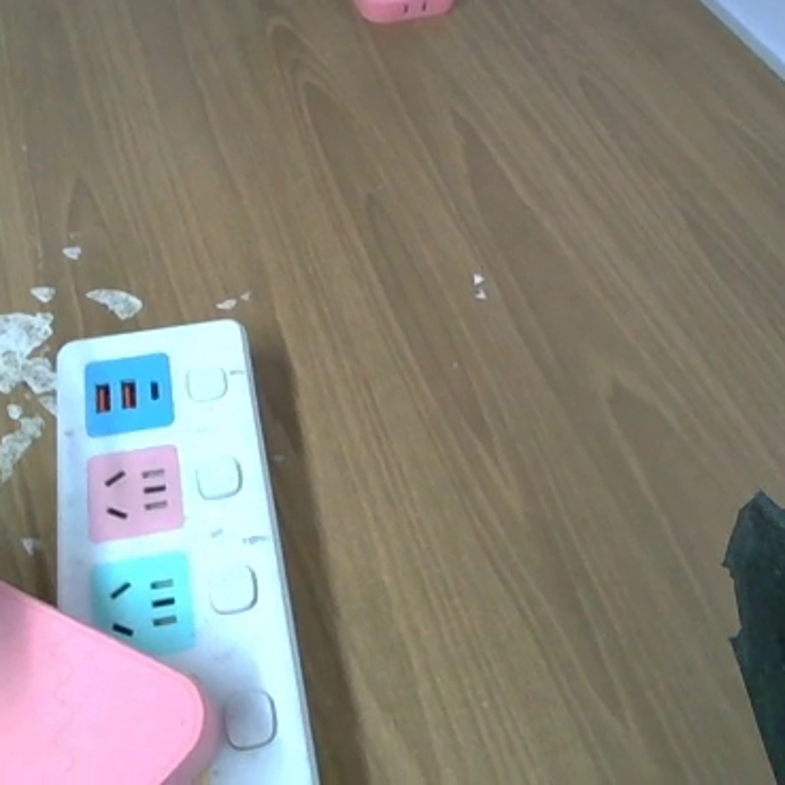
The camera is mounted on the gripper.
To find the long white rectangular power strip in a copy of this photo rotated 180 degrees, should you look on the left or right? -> Right.
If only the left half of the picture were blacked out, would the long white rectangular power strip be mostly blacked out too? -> Yes.
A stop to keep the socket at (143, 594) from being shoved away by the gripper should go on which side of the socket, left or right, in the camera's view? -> Left.
